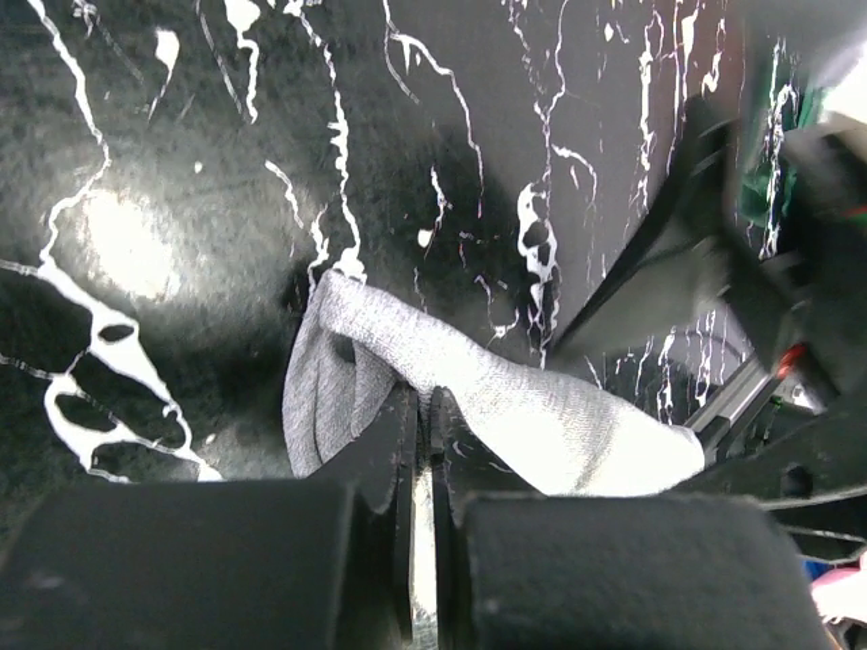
The off-center distance of the napkin near (542,406) from the gripper centerline is 1.6 inches right.
The gripper's remaining advance to be level with the napkin near (542,406) is 0.9 inches.
